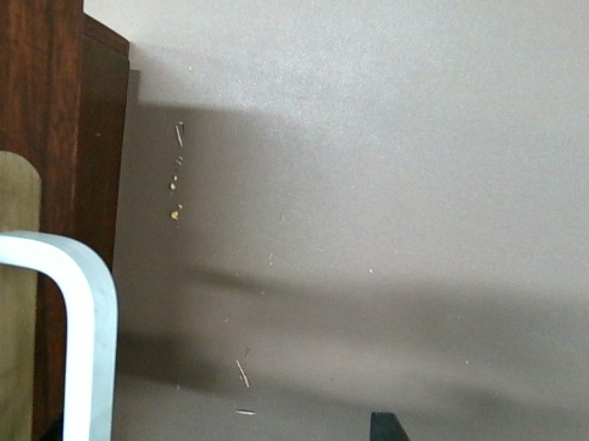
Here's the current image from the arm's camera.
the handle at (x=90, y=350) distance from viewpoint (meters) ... 0.113
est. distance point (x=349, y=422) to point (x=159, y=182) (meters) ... 0.176
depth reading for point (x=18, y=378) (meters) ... 0.140
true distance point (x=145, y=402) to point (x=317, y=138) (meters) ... 0.192
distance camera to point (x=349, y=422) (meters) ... 0.265
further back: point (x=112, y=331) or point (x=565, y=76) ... point (x=565, y=76)
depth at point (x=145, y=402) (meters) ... 0.285
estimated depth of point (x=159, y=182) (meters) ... 0.274
